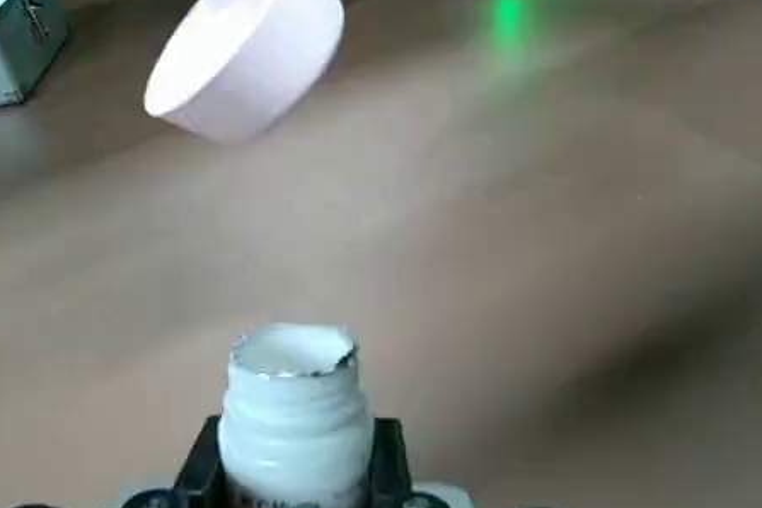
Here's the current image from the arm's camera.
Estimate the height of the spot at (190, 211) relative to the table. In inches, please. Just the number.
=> 0.0
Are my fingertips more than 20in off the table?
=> No.
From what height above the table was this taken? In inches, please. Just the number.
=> 15.2
